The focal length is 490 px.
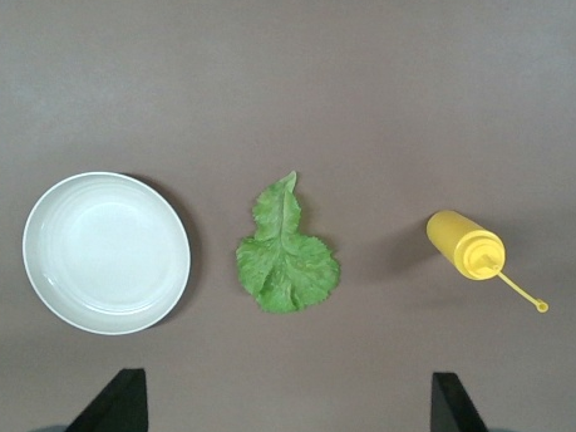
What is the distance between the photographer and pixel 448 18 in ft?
1.74

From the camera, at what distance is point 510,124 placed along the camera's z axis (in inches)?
21.44

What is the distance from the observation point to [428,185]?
1.857 ft

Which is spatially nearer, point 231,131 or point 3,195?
point 231,131

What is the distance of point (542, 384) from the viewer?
1.962ft

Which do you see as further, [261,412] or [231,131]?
[261,412]

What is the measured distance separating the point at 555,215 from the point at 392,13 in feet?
1.01

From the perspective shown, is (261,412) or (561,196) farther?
(261,412)

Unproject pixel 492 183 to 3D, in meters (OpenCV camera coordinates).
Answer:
(0.243, -0.038, 0.559)

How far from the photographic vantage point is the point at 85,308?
0.62 metres

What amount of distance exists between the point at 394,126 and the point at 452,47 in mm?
110

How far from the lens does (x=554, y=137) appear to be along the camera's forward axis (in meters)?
0.54

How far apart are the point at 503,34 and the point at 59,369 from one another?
2.241 ft

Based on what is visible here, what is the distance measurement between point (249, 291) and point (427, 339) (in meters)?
0.23

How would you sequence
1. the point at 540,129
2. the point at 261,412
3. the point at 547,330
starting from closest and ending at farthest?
1. the point at 540,129
2. the point at 547,330
3. the point at 261,412

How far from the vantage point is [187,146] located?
1.910 ft

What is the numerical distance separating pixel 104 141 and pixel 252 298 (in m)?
0.26

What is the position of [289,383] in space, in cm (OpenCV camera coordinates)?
(0.2, 21.4, 62.6)

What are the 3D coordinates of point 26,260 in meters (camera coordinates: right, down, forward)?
(-0.308, 0.052, 0.597)

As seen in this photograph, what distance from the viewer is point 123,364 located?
641 mm

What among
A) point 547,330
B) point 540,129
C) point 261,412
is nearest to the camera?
point 540,129

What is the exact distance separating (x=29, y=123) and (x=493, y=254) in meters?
0.54

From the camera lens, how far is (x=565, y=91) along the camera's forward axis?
0.53 meters
